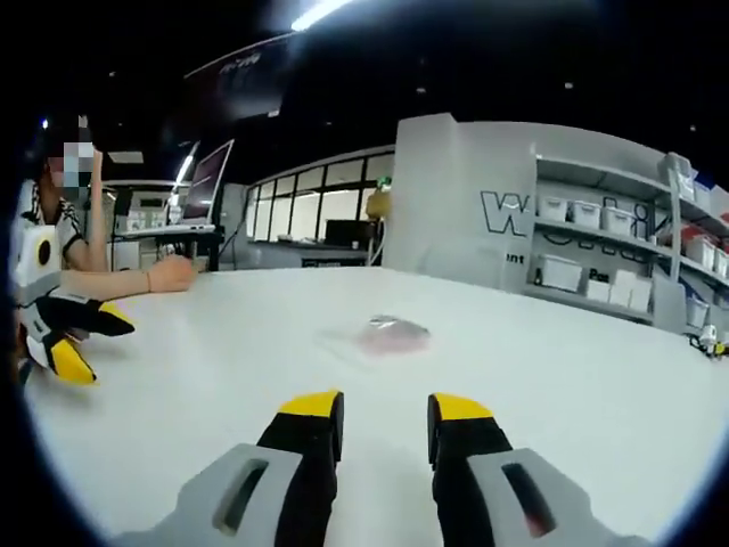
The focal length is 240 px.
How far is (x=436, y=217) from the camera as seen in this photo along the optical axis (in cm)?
262.4

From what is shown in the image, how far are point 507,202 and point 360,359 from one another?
2635mm

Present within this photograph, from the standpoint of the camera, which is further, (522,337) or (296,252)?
(296,252)

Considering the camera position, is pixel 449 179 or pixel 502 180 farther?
pixel 449 179

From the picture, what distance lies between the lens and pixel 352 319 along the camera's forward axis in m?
0.377

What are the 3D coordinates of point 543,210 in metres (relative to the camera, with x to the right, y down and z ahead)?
(1.464, -0.641, 1.673)

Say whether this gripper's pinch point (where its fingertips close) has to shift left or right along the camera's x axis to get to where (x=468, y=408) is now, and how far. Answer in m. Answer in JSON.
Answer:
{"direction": "right", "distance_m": 0.027}

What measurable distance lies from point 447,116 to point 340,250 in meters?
2.139

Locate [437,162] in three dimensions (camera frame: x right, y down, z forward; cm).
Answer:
(72.1, -143.4, 253.5)

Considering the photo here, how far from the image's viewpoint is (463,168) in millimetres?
2445

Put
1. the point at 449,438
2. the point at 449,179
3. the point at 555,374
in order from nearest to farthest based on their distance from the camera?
the point at 449,438 → the point at 555,374 → the point at 449,179

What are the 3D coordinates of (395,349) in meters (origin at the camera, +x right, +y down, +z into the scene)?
(0.023, 0.080, 0.282)

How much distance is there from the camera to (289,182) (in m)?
4.747

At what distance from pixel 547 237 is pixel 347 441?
105.42 inches

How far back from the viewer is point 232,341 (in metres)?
0.236

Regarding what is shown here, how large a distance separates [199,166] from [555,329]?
3.861 feet

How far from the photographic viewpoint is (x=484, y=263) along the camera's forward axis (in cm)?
111.5

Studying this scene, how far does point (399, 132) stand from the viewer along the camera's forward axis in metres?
2.712

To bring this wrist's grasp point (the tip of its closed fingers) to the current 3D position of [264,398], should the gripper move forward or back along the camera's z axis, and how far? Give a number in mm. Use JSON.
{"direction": "forward", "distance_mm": 29}

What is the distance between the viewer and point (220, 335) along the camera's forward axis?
0.794 ft

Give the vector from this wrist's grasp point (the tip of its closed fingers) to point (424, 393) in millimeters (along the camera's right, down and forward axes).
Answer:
(30, 42, 65)

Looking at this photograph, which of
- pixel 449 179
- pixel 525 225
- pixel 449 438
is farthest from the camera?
pixel 449 179

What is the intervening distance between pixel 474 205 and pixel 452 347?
2.536 m

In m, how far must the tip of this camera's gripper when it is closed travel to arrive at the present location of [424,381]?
0.102

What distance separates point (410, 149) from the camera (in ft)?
8.766

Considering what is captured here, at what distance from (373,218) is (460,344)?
2.535 meters

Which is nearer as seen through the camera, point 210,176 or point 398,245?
point 210,176
